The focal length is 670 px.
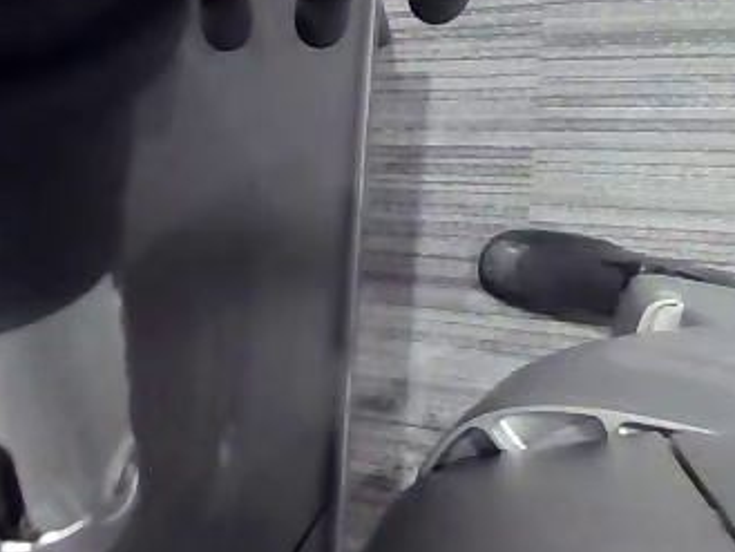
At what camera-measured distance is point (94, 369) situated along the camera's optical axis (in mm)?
80

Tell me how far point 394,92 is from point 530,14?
0.436 ft

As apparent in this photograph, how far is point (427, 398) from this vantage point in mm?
629

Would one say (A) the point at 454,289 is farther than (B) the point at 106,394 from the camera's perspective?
Yes

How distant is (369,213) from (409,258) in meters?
0.055

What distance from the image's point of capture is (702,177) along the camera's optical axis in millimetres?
590

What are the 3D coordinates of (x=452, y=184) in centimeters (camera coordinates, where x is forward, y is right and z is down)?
(62.8, 7.4, -8.4)

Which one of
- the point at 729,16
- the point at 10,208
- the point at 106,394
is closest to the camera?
the point at 10,208

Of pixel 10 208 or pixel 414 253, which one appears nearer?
pixel 10 208

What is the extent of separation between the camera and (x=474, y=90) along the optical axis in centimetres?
62.5

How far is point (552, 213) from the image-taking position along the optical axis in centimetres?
60.9

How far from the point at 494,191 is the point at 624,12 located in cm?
18.2

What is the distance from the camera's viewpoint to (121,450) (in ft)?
0.293

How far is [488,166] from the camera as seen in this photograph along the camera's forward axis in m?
0.621

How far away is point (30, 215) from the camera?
0.061 meters

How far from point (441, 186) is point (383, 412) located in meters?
0.210

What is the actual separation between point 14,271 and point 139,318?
71 millimetres

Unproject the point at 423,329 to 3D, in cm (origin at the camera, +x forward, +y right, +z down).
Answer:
(63.1, 4.7, 4.6)

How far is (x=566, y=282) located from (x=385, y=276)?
0.152m

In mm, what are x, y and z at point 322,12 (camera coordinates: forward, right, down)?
(133, -9, -54)

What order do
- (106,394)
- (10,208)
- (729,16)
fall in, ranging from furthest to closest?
(729,16)
(106,394)
(10,208)

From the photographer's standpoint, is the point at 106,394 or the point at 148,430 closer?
the point at 106,394

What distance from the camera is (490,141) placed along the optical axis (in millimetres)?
621
